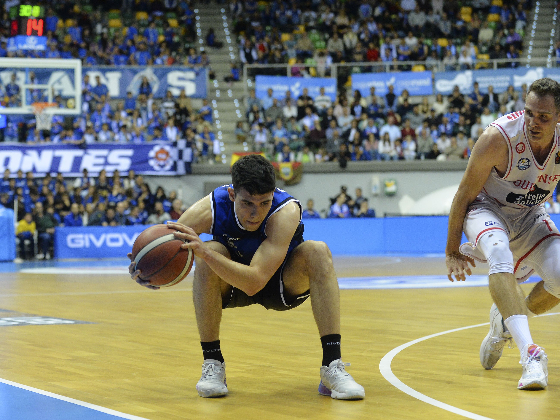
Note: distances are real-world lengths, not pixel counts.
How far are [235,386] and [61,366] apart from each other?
1293mm

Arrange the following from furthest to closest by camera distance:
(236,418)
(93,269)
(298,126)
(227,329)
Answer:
(298,126) > (93,269) > (227,329) > (236,418)

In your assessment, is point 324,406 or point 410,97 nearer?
point 324,406

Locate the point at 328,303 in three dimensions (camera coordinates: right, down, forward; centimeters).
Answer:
(26, 50, 405)

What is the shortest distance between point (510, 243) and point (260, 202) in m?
1.88

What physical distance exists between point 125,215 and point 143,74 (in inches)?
216

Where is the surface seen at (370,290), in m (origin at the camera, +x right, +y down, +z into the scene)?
(1.26, 1.11, 10.42)

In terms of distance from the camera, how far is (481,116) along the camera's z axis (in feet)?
71.7

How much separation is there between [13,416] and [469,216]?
9.24 feet

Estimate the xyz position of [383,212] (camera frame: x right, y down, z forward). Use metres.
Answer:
(2.98, 0.07, 21.68)

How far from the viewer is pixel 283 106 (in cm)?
2254

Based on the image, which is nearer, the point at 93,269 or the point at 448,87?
the point at 93,269

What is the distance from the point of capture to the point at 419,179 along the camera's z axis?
70.4ft

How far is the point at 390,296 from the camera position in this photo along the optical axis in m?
9.59

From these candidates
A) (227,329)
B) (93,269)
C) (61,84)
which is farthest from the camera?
(61,84)

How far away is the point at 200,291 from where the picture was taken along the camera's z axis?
4.11 metres

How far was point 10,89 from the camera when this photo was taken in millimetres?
17843

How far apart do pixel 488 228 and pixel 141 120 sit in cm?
1859

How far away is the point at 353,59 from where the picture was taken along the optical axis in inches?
954

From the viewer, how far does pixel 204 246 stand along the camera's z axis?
375 centimetres

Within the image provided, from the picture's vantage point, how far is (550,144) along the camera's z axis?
4.50 metres

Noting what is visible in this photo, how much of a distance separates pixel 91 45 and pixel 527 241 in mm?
21731
